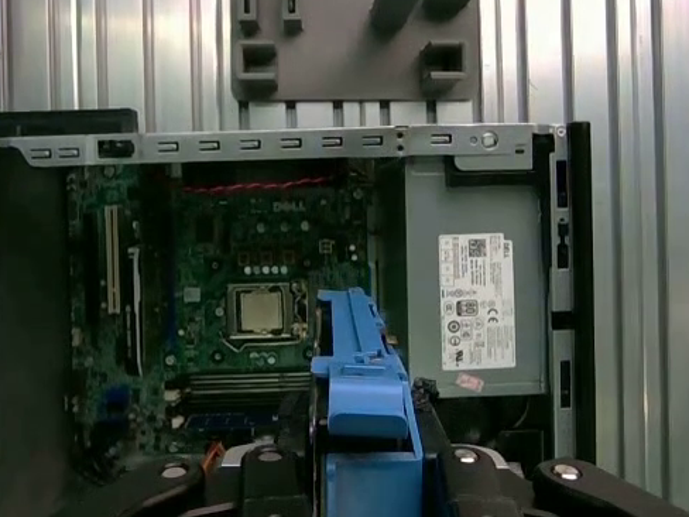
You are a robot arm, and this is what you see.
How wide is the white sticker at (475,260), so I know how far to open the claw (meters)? 0.041 m
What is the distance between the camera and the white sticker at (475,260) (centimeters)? 31.9 cm
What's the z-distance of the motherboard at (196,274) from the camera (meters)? 0.456 m
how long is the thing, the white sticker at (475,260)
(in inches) 3.0 in
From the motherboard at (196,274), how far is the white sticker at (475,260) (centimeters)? 23.5 cm
